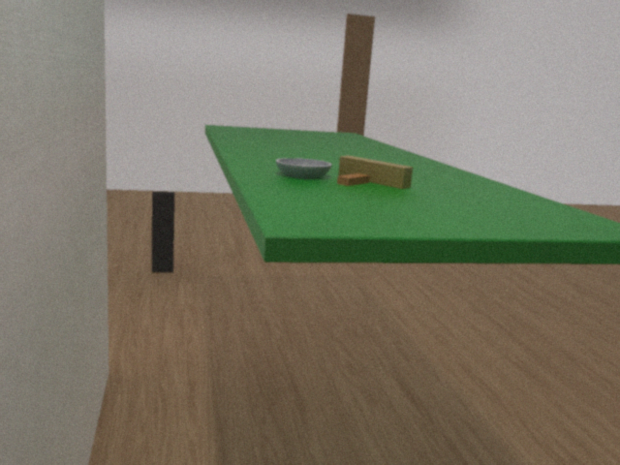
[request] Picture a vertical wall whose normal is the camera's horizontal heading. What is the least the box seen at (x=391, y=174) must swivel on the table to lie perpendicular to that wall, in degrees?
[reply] 47°
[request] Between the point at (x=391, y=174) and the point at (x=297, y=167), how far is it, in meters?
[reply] 0.157 m
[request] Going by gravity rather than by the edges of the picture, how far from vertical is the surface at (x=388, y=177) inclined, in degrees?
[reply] 0°
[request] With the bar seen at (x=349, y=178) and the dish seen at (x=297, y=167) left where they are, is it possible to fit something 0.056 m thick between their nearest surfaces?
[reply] no
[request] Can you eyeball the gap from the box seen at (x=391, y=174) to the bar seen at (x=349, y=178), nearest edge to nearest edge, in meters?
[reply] 0.008 m
